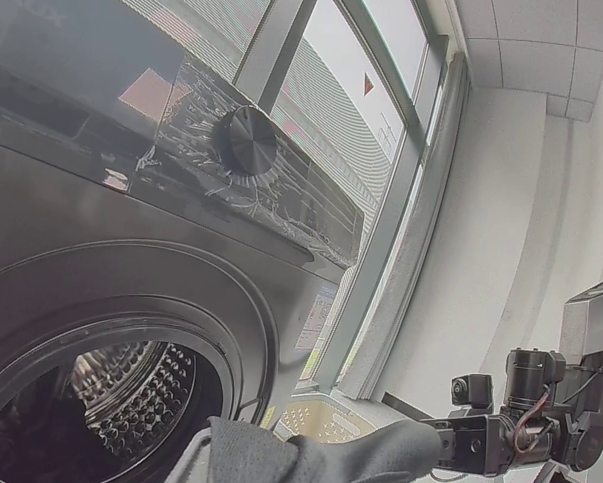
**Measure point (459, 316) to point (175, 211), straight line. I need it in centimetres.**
That's roughly 249.5 cm.

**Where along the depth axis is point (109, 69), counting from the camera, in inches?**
Around 6.2 in.

